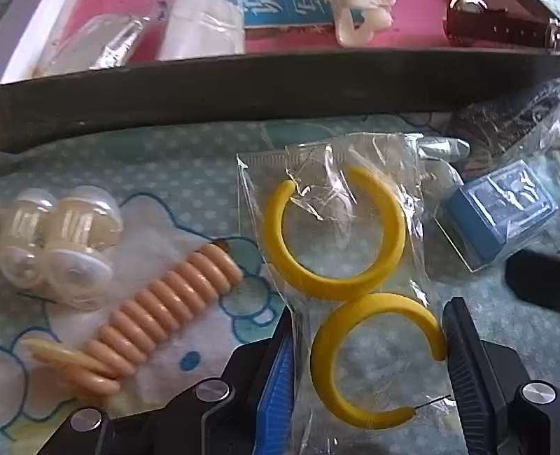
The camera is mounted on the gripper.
The shallow box at [290, 89] and the point at [335, 175]: which of them is farther from the lens?
A. the point at [335, 175]
B. the shallow box at [290, 89]
B.
Is the camera more than 4.7 inches away from the point at [540, 12]?
A. No
B. Yes
B.
From where this photo was taken, how far away is the point at [124, 20]?
A. 7.7 inches
B. 5.1 inches
A.
Give me the range from the camera to the point at [273, 449].
A. 6.8 inches
B. 1.4 inches
C. 3.1 inches
D. 0.6 inches
C.
Find the depth of the point at [227, 45].
A. 7.3 inches
B. 15.3 inches
C. 22.1 inches
D. 10.6 inches
A.
Between the point at [70, 422] and the point at [400, 285], which is further from where the shot was taken?
A. the point at [400, 285]
B. the point at [70, 422]
A.
